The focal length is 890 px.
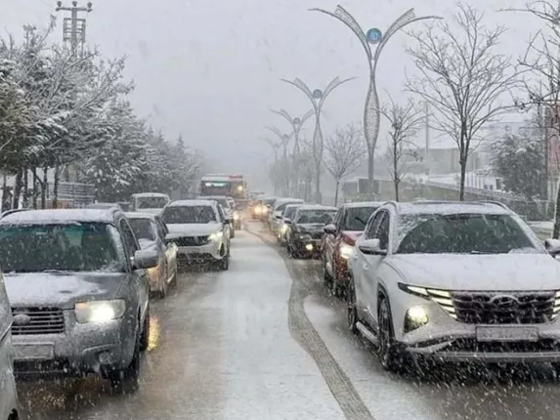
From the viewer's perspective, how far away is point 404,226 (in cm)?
970

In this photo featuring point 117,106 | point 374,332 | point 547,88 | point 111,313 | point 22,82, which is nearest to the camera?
point 111,313

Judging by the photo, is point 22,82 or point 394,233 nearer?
point 394,233

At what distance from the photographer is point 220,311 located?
1326 centimetres

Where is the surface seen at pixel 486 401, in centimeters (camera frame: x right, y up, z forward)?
(167, -156, 736)

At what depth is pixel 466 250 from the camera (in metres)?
9.28

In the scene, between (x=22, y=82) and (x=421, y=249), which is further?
(x=22, y=82)

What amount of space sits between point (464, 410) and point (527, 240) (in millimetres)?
2942

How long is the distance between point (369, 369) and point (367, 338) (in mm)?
678

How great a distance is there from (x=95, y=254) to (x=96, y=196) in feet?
142

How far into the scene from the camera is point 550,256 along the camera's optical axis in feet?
30.1

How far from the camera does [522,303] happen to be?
7759 mm

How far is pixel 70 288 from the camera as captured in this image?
7.51 metres

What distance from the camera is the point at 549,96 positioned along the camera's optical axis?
22.3 metres

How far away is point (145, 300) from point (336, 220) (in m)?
9.04

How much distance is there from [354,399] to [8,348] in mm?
3745

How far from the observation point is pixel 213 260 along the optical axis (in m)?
20.0

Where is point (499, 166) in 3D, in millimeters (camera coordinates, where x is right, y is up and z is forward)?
(12772, 2544, 52263)

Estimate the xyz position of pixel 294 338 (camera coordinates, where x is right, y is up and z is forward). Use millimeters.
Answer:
(171, -1530, 10696)

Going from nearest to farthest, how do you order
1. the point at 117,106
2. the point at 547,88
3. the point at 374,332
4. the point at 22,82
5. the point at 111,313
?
1. the point at 111,313
2. the point at 374,332
3. the point at 547,88
4. the point at 22,82
5. the point at 117,106

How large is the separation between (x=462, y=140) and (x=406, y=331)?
20991 mm

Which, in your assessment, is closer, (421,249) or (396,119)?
(421,249)

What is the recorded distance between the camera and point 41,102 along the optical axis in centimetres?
3072
